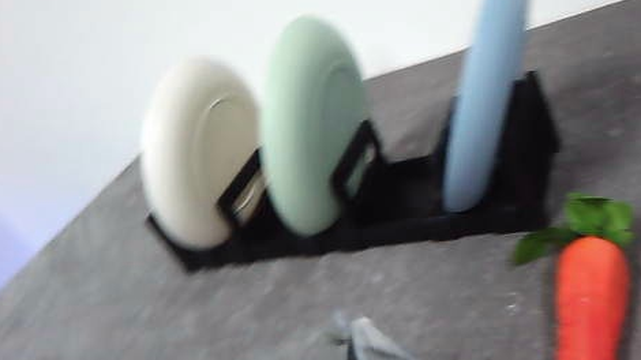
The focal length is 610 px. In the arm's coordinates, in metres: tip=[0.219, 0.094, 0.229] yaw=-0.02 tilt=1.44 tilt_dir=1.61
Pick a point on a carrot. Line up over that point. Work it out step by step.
Carrot: at (589, 338)
Spot straight below the gripper: below the image
Gap right in the image ≈ 0.070 m
Gap up in the image ≈ 0.164 m
Image right, in the arm's axes = (cos(yaw), sin(yaw)) = (cos(-0.02), sin(-0.02)) = (1.000, -0.020)
Image up, in the arm's axes = (-sin(yaw), cos(yaw)) = (0.020, 1.000)
Move = gap right · image right + gap up · image up = 0.070 · (1.000, -0.020) + 0.164 · (0.020, 1.000) = (0.073, 0.163) m
Goal = tip + move = (0.219, 0.094) + (0.073, 0.163) = (0.292, 0.257) m
Length of the move = √(0.073² + 0.163²) = 0.179 m
Already lined up (within 0.02 m)? 0.179 ≥ 0.02, so no
